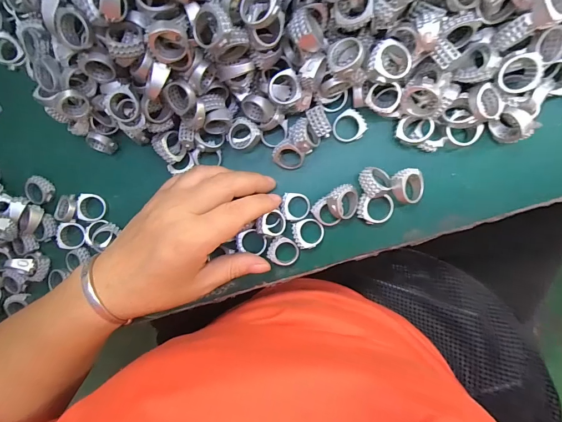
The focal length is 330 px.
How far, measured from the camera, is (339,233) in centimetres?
26.9

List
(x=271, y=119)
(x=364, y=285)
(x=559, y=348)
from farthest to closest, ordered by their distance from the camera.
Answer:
1. (x=559, y=348)
2. (x=364, y=285)
3. (x=271, y=119)

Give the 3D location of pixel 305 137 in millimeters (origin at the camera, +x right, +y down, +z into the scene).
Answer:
(17, -52, 241)

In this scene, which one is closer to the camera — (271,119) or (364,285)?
(271,119)

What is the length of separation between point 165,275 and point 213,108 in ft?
0.403

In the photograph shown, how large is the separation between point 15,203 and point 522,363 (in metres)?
0.456

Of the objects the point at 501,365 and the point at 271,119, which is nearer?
the point at 271,119

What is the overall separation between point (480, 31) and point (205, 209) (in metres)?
0.216

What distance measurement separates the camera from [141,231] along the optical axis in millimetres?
216

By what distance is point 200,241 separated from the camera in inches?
8.16

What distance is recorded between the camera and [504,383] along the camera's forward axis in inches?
12.14

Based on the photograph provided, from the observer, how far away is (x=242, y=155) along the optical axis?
0.881 ft

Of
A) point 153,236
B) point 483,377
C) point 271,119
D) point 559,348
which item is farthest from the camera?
point 559,348

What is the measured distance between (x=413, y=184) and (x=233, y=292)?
0.165 m

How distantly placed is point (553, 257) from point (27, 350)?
1.772 ft

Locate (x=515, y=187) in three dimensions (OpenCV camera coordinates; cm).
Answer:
(16.7, -1.7, 26.3)

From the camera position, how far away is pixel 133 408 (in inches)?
7.27

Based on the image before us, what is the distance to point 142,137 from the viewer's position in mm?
254

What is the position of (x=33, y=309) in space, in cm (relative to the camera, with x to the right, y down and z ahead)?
(-19.2, 7.6, 23.8)

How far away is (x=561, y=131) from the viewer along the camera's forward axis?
25.9 centimetres

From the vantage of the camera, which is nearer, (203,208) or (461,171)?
(203,208)

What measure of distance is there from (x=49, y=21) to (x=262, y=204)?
0.175 meters

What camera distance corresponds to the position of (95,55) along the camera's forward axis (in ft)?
0.676
